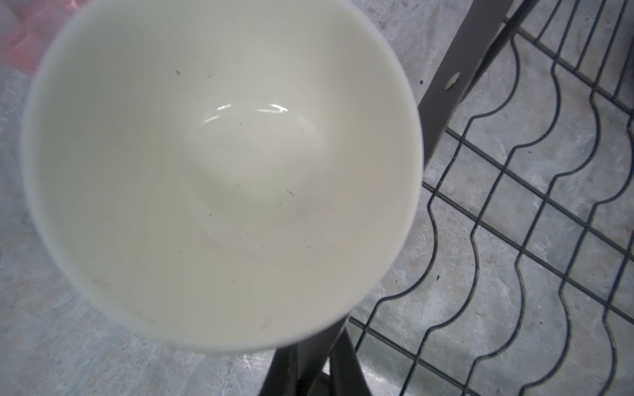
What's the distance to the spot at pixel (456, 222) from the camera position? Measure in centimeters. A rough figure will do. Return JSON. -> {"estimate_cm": 16}
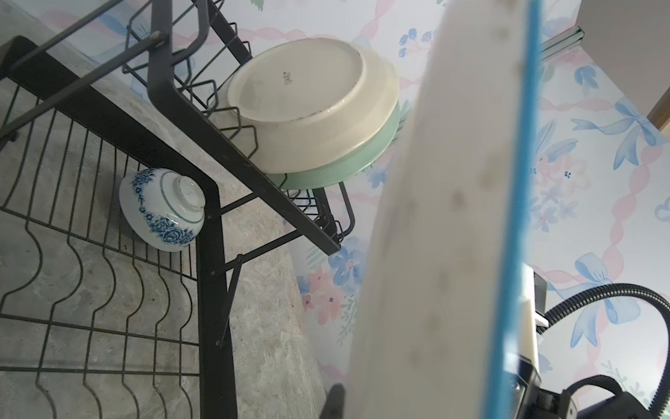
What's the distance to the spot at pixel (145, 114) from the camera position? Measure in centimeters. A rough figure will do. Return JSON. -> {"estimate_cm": 61}
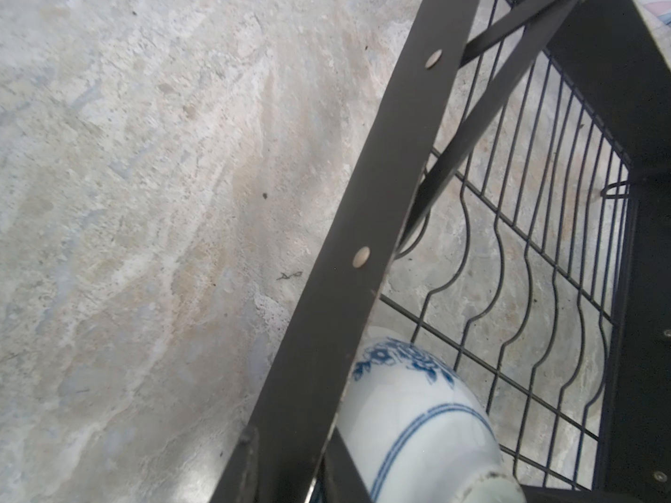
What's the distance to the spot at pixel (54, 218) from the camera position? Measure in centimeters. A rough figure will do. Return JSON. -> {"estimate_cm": 11}
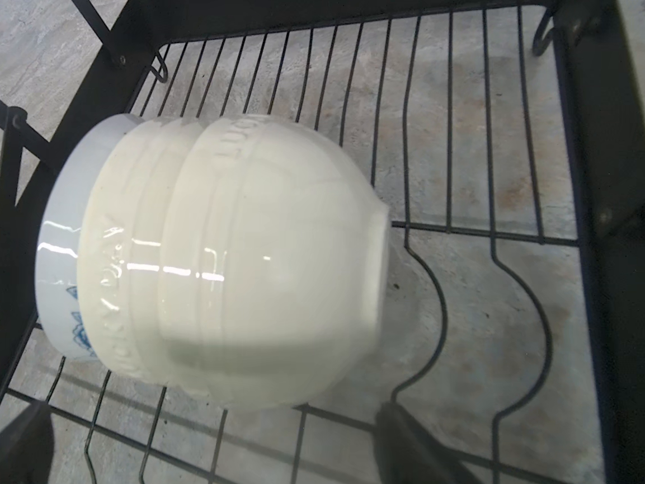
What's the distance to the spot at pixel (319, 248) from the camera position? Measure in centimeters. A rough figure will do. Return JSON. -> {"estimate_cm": 12}
